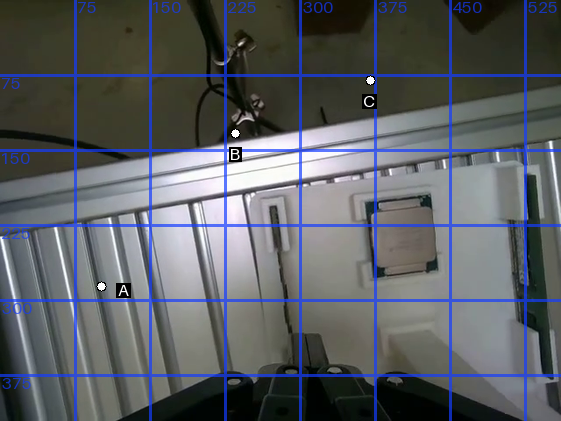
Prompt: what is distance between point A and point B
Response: roughly 54.8 cm

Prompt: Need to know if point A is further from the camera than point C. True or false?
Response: false

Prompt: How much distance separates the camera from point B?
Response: roughly 74.7 cm

